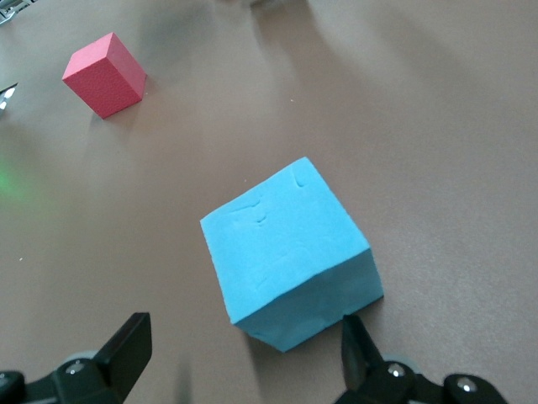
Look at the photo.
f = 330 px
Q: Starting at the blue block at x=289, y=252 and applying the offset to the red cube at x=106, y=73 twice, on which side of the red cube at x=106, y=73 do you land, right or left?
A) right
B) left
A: B
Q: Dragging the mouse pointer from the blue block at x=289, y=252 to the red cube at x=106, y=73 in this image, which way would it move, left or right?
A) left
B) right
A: A
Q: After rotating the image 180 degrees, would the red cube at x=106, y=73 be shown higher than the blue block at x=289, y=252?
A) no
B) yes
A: A
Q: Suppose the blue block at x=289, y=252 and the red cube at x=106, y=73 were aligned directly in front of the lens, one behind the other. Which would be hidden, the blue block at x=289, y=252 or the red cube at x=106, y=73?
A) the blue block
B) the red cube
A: B
